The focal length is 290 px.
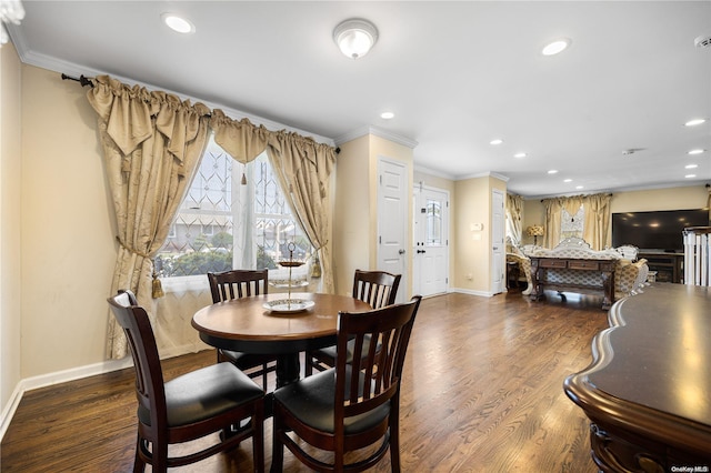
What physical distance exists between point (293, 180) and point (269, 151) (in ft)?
1.38

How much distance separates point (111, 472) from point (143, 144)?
91.8 inches

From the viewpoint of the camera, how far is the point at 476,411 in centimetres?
196

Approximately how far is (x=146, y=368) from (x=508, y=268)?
7316mm

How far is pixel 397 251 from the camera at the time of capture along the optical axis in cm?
394

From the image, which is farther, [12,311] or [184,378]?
[12,311]

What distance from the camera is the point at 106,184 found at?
2.49 metres

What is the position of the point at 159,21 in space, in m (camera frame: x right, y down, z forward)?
(-1.27, -1.39, 1.89)

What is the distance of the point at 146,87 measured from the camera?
8.61 feet

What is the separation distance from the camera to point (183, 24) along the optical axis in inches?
75.4

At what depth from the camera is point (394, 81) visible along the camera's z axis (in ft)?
8.51

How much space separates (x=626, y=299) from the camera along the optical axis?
55.4 inches

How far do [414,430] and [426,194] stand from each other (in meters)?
4.66

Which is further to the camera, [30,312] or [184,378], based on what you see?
[30,312]

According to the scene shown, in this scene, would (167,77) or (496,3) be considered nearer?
(496,3)

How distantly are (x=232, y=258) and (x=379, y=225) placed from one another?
176cm

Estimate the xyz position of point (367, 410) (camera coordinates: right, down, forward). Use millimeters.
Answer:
(46, 688, 1156)

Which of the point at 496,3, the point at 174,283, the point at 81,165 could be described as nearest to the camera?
the point at 496,3

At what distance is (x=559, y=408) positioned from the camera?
6.59 ft

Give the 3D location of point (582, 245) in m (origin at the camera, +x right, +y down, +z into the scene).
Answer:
(4.11, 0.17, 5.29)

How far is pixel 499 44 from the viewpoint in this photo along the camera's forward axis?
2086 mm

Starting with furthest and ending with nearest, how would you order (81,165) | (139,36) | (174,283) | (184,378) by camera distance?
(174,283) → (81,165) → (139,36) → (184,378)

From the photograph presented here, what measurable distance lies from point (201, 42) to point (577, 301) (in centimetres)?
695
